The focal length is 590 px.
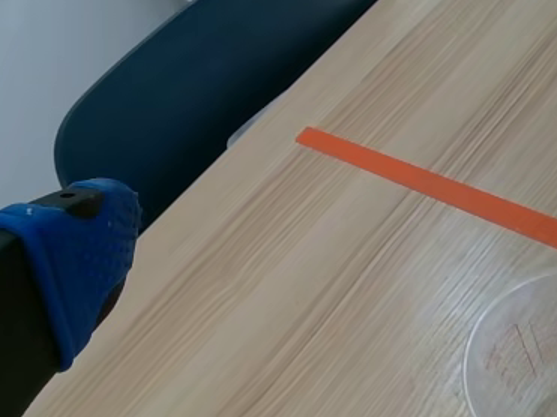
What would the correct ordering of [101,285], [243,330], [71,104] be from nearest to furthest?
1. [101,285]
2. [243,330]
3. [71,104]

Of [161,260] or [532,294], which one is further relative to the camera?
[161,260]

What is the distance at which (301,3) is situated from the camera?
0.639 metres

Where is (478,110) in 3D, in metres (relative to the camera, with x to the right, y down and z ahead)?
(0.156, -0.077, 0.451)

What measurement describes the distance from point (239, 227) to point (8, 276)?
39.7 cm

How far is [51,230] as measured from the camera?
0.094 m

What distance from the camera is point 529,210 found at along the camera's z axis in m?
0.370

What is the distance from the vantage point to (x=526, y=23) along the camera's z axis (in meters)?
0.495

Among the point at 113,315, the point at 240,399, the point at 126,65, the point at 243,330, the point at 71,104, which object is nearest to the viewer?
the point at 240,399

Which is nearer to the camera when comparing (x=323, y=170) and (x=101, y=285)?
(x=101, y=285)

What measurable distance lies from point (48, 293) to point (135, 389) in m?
0.350

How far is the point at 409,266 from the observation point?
1.262ft

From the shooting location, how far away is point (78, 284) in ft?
0.333

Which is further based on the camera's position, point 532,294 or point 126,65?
point 126,65

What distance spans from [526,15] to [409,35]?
10.7 centimetres

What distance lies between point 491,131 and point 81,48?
46.67 inches

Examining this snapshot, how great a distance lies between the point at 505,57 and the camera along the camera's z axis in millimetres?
478

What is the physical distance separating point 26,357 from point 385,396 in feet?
0.908

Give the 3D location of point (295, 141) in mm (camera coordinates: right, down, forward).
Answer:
(15, -59, 524)

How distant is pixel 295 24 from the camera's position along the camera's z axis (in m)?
0.640

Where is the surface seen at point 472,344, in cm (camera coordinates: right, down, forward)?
(8.1, 5.7, 24.1)

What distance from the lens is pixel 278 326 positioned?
401 millimetres

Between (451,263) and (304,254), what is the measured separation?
0.110 meters
